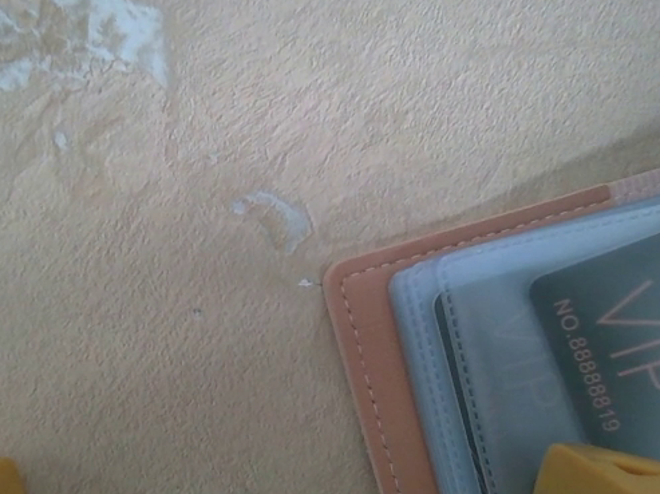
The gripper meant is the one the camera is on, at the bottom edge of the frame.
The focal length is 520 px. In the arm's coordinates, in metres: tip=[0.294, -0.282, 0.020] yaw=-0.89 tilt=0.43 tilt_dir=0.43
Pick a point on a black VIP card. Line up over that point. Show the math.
Black VIP card: at (619, 312)
Spot straight below the gripper: (271, 459)
Gap right in the image ≈ 0.059 m
Gap up in the image ≈ 0.030 m
Image right, in the arm's axes = (cos(yaw), sin(yaw)) = (cos(-0.89), sin(-0.89)) = (0.629, -0.777)
Image up, in the arm's axes = (-sin(yaw), cos(yaw)) = (0.777, 0.629)
Move = gap right × image right + gap up × image up = 0.059 × (0.629, -0.777) + 0.030 × (0.777, 0.629) = (0.060, -0.027) m
New position = tip + move = (0.294, -0.282) + (0.060, -0.027) = (0.354, -0.309) m
Length of the move = √(0.060² + (-0.027)²) = 0.066 m
Lined up already (within 0.02 m)? 0.066 ≥ 0.02, so no
